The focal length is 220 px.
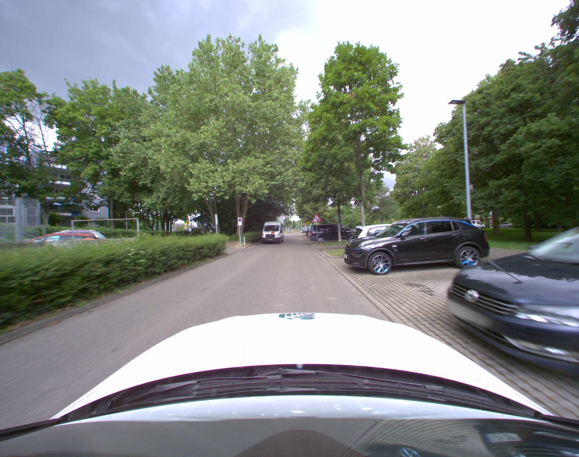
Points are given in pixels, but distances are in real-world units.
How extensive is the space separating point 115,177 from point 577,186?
132ft

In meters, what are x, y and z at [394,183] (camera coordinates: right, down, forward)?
(21.03, -8.81, 44.14)

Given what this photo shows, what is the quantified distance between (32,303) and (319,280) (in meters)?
5.81

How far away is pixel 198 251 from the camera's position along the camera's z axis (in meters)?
10.1

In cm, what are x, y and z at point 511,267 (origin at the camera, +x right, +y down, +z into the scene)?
(277, 48, 274)

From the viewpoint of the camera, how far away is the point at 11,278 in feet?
11.2

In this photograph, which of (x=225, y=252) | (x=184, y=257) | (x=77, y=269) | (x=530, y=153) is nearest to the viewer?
(x=77, y=269)

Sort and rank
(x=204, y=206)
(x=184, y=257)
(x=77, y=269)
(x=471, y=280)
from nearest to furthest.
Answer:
(x=471, y=280) < (x=77, y=269) < (x=184, y=257) < (x=204, y=206)

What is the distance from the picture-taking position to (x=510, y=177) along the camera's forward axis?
11.6 metres

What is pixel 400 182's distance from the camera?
37990 mm

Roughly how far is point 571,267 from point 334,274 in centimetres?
537

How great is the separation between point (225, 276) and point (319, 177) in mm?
7777

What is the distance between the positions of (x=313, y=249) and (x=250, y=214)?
1642 cm

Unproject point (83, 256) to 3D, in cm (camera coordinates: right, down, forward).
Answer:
(-410, 56, 454)

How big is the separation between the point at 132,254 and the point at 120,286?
0.84 meters

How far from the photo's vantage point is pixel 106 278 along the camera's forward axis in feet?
17.1

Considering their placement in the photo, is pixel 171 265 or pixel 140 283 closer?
pixel 140 283

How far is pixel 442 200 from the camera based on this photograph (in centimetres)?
2667

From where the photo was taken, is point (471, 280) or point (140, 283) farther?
point (140, 283)

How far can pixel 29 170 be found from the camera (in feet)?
83.9

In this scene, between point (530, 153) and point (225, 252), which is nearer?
point (530, 153)

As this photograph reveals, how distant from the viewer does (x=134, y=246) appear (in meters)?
6.09

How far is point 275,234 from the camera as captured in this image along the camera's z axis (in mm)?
23894
